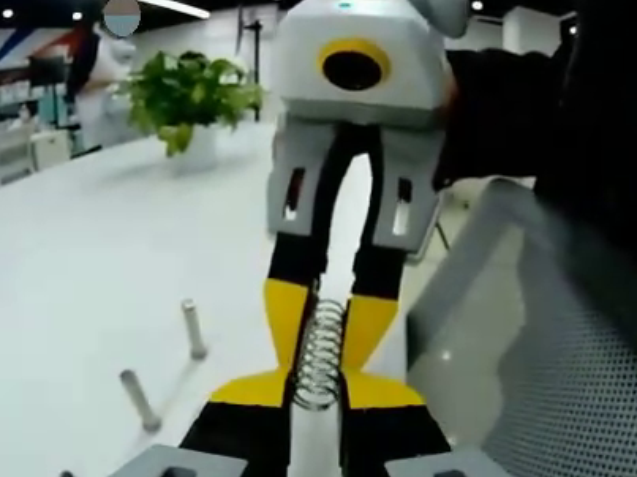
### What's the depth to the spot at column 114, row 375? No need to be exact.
around 235 mm

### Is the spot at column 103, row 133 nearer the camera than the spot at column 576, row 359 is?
nope

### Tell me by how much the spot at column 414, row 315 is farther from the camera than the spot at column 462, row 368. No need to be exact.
around 101 mm

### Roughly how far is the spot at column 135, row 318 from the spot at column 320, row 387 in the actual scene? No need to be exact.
around 259 mm

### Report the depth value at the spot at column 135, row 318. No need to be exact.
around 309 mm

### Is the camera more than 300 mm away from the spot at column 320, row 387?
nope

